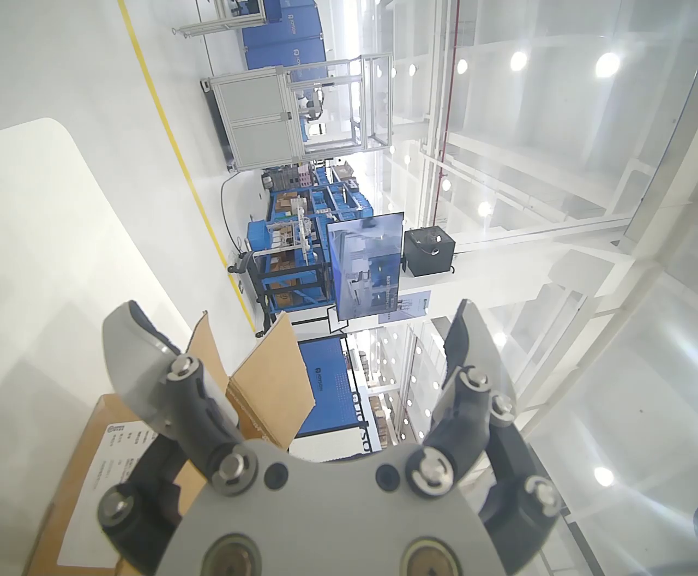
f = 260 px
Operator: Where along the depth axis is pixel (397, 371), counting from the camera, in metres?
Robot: 7.80
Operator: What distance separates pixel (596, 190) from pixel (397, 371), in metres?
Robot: 6.13
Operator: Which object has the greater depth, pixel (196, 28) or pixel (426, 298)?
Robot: pixel (426, 298)
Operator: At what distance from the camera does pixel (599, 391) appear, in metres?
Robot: 5.26
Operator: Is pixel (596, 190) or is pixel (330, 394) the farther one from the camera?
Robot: pixel (596, 190)
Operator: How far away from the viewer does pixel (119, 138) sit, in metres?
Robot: 1.27
